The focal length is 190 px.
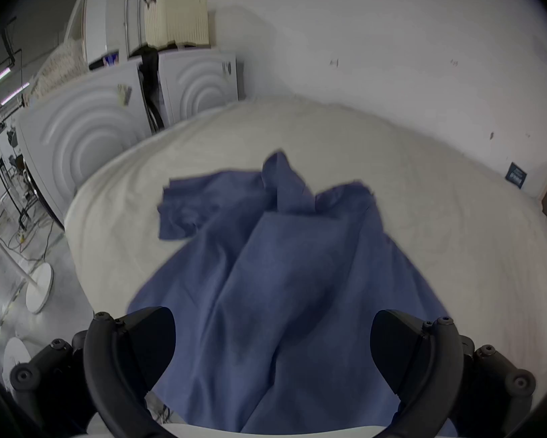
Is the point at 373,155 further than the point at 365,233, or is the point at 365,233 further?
the point at 373,155

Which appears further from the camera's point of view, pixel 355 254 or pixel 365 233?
pixel 365 233

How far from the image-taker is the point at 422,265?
0.205m

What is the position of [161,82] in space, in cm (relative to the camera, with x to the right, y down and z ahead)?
(-50.7, -61.5, 62.1)

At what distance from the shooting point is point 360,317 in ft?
0.527

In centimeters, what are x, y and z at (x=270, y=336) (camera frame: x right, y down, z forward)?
(-0.3, 10.2, 14.5)

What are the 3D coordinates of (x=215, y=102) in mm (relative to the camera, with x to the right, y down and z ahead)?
(-345, -688, 962)

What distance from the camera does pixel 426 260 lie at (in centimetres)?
20.9

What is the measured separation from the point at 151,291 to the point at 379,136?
70.7cm

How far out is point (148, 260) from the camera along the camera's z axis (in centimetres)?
21.6

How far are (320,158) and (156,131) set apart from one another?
2.740 feet

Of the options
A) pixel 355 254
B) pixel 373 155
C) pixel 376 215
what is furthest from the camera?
pixel 373 155

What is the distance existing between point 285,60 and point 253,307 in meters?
1.290

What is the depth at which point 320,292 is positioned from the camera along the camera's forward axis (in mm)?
171

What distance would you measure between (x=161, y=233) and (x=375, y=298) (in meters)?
0.284

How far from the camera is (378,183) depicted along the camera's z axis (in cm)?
33.0

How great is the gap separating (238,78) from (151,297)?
146.4 centimetres

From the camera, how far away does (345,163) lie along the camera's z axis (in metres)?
0.381

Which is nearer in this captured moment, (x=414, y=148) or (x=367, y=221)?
(x=367, y=221)

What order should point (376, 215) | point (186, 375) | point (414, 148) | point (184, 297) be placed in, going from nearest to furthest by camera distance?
point (186, 375) < point (184, 297) < point (376, 215) < point (414, 148)

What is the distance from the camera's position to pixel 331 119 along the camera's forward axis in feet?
2.059

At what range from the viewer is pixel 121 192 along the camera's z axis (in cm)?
31.6

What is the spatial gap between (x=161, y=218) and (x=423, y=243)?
402 mm
